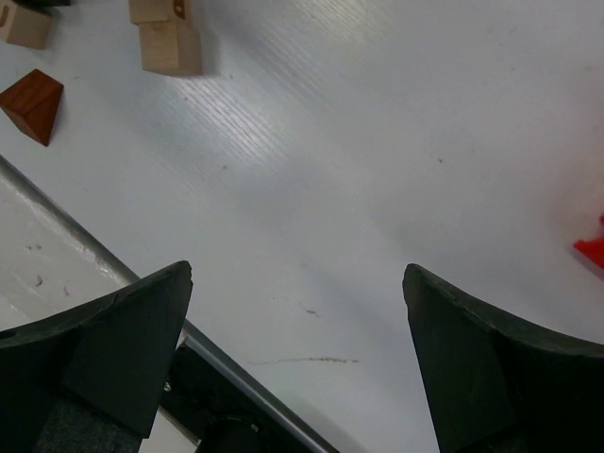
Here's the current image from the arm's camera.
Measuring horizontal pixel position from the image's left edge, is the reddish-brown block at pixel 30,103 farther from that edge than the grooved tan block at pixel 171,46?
No.

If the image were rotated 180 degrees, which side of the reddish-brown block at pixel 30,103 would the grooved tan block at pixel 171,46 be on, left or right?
Left.

